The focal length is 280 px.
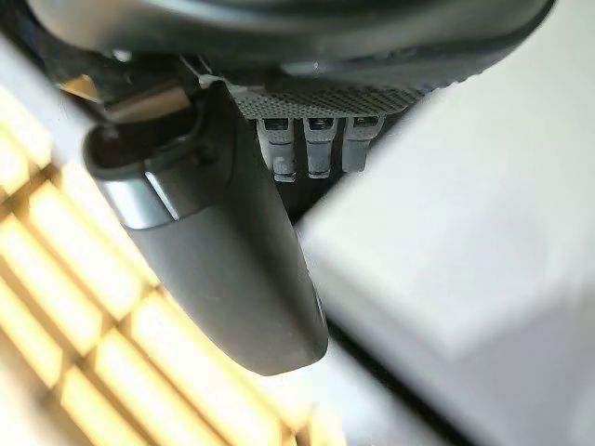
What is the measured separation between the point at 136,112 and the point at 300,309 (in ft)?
0.221

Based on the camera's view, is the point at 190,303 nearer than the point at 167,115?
No

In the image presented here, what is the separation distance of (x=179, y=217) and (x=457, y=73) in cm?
6.1

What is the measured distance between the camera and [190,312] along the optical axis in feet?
0.248

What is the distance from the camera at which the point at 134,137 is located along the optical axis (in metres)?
0.050

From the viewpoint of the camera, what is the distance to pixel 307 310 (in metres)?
0.093

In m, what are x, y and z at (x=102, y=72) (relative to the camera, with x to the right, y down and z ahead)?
(-0.034, -0.028, 0.048)

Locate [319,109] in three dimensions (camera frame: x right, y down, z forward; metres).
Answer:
(0.006, -0.032, 0.072)

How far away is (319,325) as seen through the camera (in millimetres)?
104

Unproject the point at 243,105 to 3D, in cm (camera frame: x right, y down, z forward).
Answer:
(-1.4, -3.3, 7.2)

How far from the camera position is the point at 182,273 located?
0.064m

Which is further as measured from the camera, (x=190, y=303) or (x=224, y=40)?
(x=190, y=303)

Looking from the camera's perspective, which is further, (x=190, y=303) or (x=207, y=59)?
(x=190, y=303)

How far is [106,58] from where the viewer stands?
0.047 metres

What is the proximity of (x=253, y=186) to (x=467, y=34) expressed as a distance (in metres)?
0.047

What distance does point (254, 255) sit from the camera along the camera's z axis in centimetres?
6.8

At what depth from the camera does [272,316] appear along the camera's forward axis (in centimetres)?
8.1

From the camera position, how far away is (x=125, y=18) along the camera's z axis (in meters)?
0.042

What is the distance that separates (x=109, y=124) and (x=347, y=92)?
49 mm

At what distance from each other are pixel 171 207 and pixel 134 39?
2.7 centimetres
